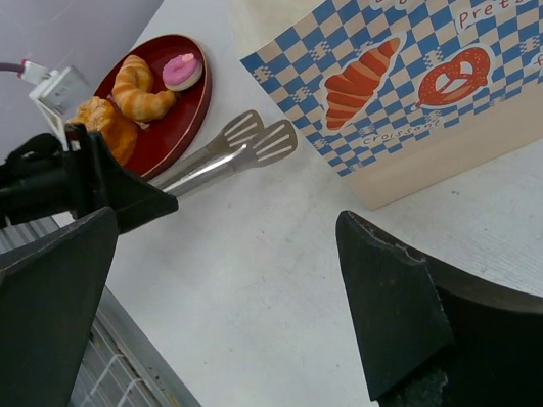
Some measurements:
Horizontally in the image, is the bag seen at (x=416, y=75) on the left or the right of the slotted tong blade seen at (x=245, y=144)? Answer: right
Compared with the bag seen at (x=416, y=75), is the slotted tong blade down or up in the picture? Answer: down
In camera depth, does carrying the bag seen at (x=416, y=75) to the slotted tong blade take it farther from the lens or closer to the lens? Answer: farther
